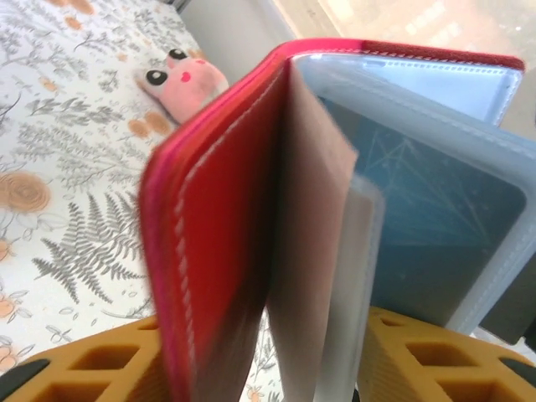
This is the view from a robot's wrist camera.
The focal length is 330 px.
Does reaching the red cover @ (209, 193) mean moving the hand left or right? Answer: left
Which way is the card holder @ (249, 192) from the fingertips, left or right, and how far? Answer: left 0.005m
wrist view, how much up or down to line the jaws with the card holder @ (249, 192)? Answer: up 0.041m
